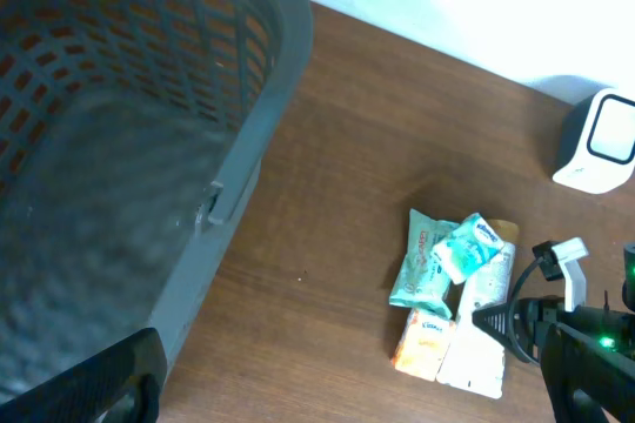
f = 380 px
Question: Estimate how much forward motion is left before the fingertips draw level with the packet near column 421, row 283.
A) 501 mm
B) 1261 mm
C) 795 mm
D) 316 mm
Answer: D

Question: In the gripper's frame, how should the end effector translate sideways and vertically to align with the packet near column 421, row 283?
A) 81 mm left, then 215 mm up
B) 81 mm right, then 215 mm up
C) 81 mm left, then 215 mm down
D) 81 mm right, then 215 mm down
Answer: D

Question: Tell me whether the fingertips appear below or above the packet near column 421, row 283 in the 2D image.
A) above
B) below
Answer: B

